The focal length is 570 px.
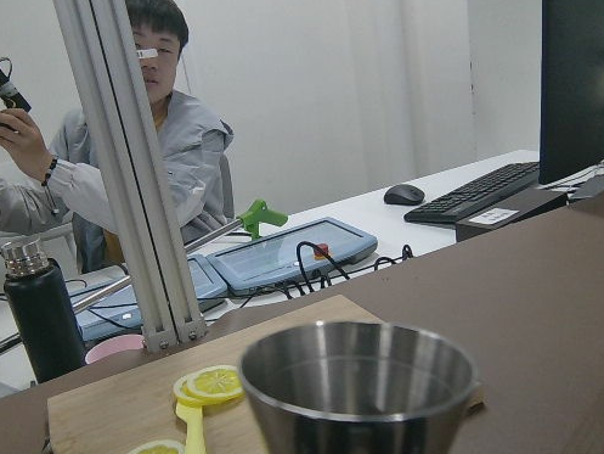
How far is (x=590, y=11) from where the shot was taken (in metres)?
0.868

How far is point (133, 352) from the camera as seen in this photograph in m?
0.631

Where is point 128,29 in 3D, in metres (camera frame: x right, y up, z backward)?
(-0.165, 0.187, -0.547)

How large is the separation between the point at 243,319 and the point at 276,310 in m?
0.040

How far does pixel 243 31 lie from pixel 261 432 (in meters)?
2.589

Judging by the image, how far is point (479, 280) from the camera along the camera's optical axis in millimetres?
675

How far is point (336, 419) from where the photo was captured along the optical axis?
0.462 feet

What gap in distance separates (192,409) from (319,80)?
2457mm

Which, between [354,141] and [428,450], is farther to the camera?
[354,141]

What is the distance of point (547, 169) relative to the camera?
34.79 inches

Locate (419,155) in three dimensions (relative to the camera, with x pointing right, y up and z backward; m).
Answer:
(0.548, 0.333, -2.646)

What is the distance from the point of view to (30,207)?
4.592ft

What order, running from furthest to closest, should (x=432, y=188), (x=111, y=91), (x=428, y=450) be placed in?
1. (x=432, y=188)
2. (x=111, y=91)
3. (x=428, y=450)

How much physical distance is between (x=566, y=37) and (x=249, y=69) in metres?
1.933

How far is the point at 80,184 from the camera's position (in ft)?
3.535

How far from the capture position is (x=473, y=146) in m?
2.347

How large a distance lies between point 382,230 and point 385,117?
152.7 cm

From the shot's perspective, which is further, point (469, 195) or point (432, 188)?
point (432, 188)

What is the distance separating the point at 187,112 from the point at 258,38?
1311 millimetres

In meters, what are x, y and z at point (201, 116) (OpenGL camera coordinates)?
(-0.252, 0.275, -1.426)

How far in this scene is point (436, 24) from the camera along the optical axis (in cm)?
235.2

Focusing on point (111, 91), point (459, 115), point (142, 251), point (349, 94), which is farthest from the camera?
point (349, 94)

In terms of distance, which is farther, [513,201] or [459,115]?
[459,115]
